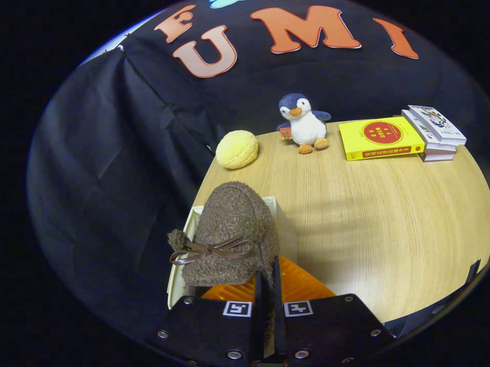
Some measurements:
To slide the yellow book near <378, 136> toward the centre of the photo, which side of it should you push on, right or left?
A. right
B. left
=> A. right
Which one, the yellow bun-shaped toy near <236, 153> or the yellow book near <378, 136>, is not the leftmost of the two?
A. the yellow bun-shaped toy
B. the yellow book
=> B. the yellow book
